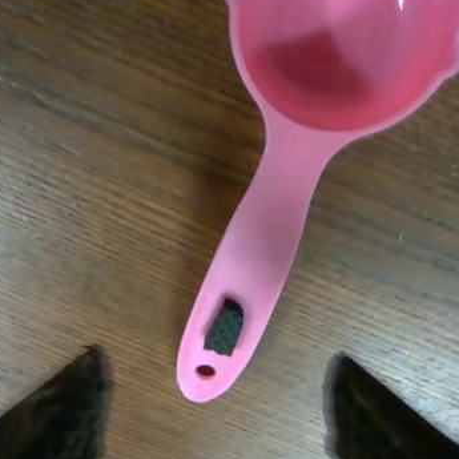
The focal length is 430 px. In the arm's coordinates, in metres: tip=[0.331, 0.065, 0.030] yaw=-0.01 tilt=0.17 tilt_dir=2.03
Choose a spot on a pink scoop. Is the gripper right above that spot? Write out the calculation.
Pink scoop: at (350, 49)
Going straight down, the gripper lands at: (230, 314)
Offset right in the picture ≈ 0.028 m
Offset up in the picture ≈ 0.070 m
Picture right, in the arm's axes = (cos(yaw), sin(yaw)) = (cos(-0.01), sin(-0.01)) = (1.000, -0.010)
Picture up, in the arm's axes = (-sin(yaw), cos(yaw)) = (0.010, 1.000)
Move = offset right * picture right + offset up * picture up = 0.028 * (1.000, -0.010) + 0.070 * (0.010, 1.000) = (0.029, 0.070) m
Goal = tip + move = (0.331, 0.065) + (0.029, 0.070) = (0.360, 0.135) m
Length of the move = sqrt(0.029^2 + 0.070^2) = 0.076 m
Lined up (within 0.02 m)? 0.076 >= 0.02, so no
